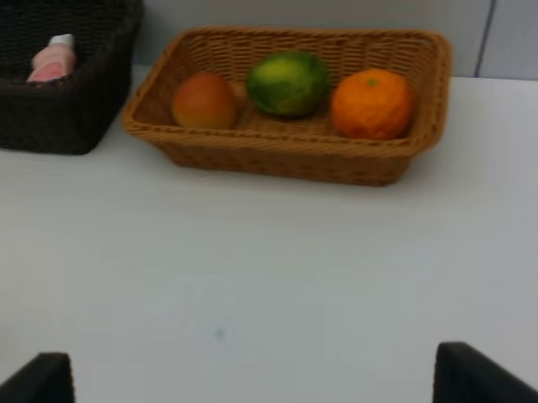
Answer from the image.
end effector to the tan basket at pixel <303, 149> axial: 0.382m.
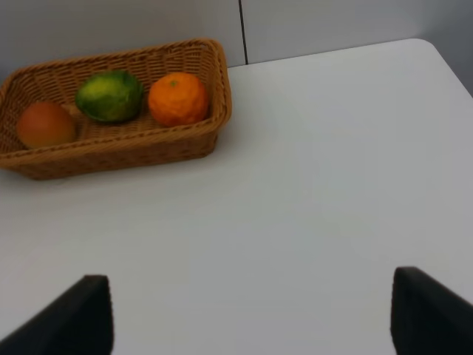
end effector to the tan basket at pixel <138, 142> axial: 0.368m.
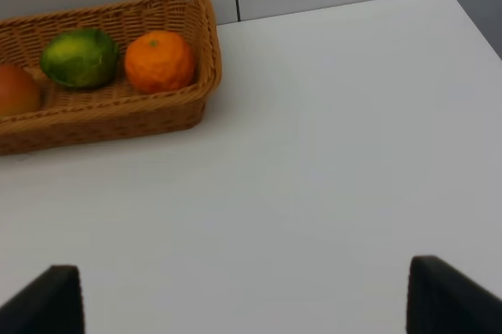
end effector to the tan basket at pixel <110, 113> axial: 0.368m.
